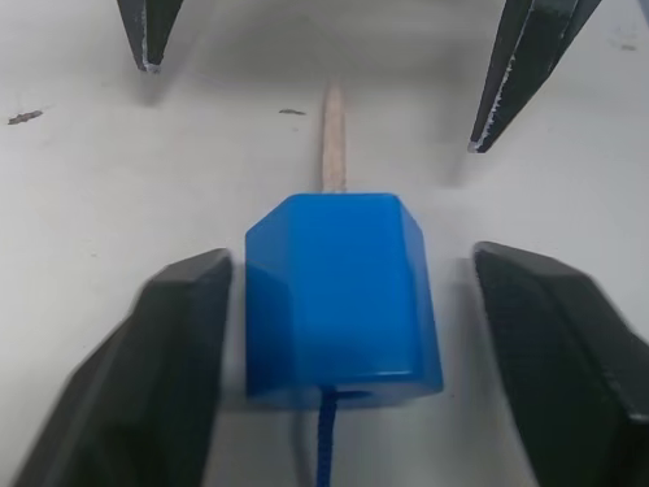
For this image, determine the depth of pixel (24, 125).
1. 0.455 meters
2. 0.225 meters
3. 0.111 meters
3

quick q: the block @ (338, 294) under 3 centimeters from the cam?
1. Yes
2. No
2

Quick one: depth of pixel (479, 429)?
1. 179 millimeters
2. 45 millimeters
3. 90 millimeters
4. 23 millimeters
3

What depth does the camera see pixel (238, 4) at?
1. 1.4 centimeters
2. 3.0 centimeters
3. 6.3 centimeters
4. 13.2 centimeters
4

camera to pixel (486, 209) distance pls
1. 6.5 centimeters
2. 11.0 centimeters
2

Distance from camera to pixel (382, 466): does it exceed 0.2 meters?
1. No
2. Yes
1

